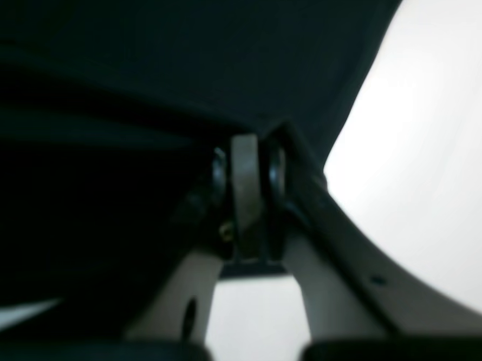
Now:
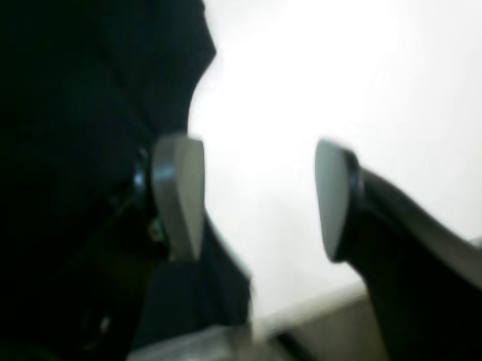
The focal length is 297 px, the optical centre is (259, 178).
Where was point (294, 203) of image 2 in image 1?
[469, 236]
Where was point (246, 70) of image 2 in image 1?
[442, 101]
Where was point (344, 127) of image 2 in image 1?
out of view
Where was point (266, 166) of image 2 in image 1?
[448, 192]
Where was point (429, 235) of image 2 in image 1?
on the gripper
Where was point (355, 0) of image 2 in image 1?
out of view
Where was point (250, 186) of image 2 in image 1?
[431, 209]
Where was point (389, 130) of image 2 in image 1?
out of view
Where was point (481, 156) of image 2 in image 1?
out of view
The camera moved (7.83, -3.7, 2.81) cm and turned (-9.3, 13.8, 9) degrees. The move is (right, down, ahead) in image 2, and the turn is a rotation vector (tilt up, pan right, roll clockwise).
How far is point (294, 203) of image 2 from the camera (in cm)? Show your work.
Match in image 1: (469, 236)
Lens distortion: small
With the camera's turn undone = (469, 236) rotated by (9.3, -13.8, -9) degrees = (376, 159)
Parallax in x = 376 − 294 = 82 px
Pixels from centre = 376 − 259 = 117 px
Depth = (focal length × move right − pixels from centre × move ahead) ÷ parallax = (297 × 7.83 − 117 × 2.81) ÷ 82 = (2325.51 − 328.77) ÷ 82 = 1996.74 ÷ 82 = 24.4 cm
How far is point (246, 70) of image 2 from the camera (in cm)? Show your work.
Match in image 1: (442, 101)
Lens distortion: small
With the camera's turn undone = (442, 101) rotated by (9.3, -13.8, -9) degrees = (346, 36)
Parallax in x = 346 − 246 = 100 px
Pixels from centre = 346 − 259 = 87 px
Depth = (focal length × move right − pixels from centre × move ahead) ÷ parallax = (297 × 7.83 − 87 × 2.81) ÷ 100 = (2325.51 − 244.47) ÷ 100 = 2081.04 ÷ 100 = 20.8 cm
